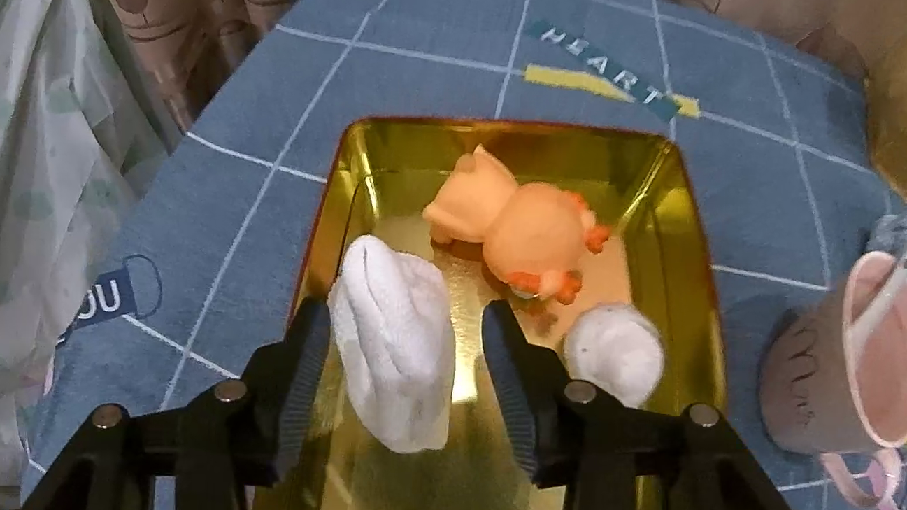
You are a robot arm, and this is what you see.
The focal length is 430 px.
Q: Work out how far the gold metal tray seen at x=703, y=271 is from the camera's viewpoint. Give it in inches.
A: Its depth is about 6.1 inches.
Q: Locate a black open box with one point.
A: I don't see a black open box.
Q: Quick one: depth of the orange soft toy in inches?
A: It's roughly 7.3 inches from the lens.
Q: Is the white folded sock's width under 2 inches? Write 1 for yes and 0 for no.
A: 1
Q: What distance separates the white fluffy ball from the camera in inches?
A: Roughly 6.1 inches from the viewpoint.
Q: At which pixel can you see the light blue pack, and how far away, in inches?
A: No light blue pack in view, so I can't say.
